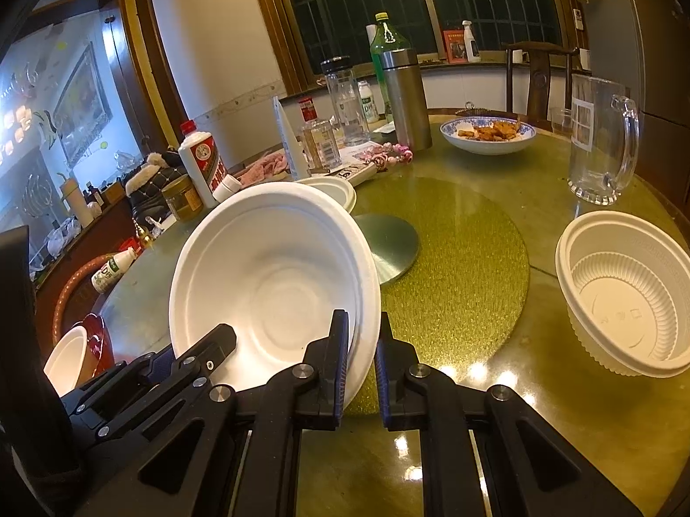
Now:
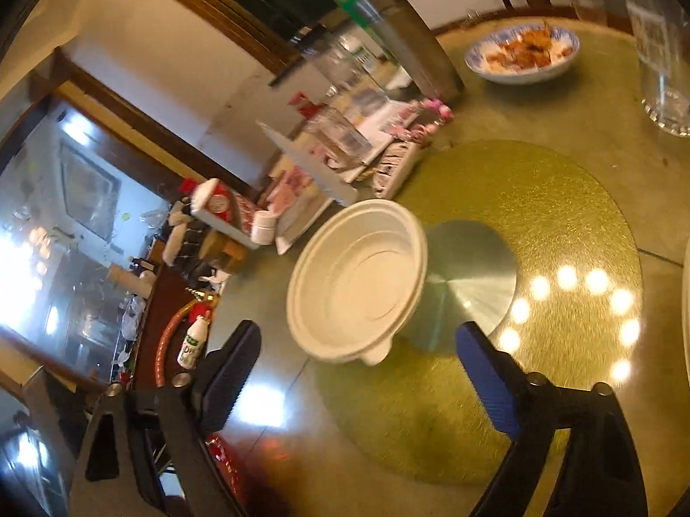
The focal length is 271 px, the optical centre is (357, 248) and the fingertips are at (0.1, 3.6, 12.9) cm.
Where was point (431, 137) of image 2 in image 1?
[389, 166]
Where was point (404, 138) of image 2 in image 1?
[368, 160]
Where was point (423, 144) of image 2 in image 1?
[380, 168]
